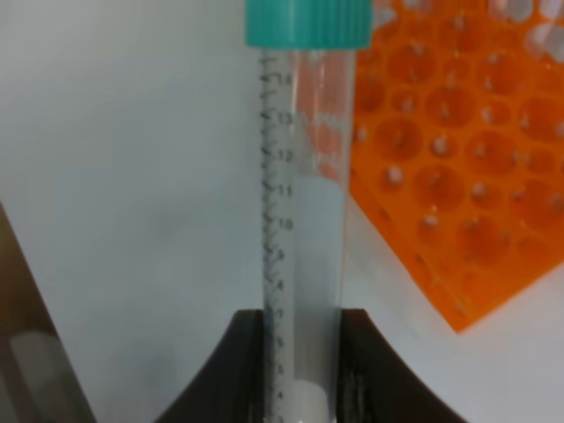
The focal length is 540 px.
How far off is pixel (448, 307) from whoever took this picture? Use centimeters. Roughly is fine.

32 cm

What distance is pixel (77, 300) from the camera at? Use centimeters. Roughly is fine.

36 cm

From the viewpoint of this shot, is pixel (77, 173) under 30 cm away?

no

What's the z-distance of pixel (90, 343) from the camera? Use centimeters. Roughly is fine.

35 cm

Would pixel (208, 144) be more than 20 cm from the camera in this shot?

yes

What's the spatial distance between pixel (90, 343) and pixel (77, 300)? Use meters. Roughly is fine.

0.03 m

